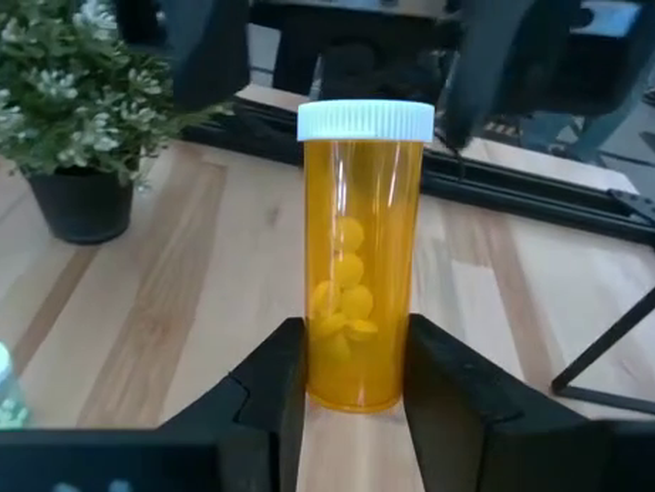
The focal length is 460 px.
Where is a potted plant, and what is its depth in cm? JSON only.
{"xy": [31, 84], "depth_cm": 24.9}
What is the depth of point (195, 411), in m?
0.063
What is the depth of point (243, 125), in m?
0.504
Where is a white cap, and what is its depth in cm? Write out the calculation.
Location: (341, 120)
Edge pixels: (297, 119), (432, 121)
Apparent size = √((432 − 297)² + (121 − 119)²) = 135 px
Physical size ≈ 2.6 cm
Depth = focal length × physical size ÷ apparent size = 460 × 2.6 ÷ 135 = 8.9 cm
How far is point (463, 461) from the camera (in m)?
0.066
